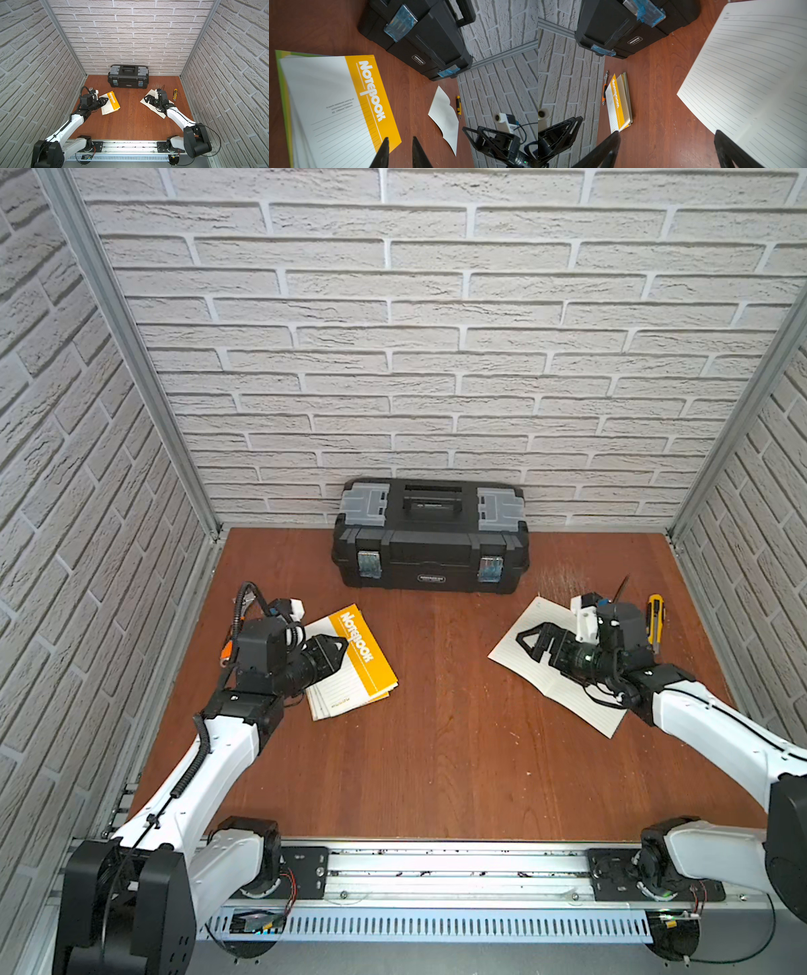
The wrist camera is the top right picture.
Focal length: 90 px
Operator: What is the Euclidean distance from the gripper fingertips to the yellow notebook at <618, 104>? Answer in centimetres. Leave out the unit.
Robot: 35.0
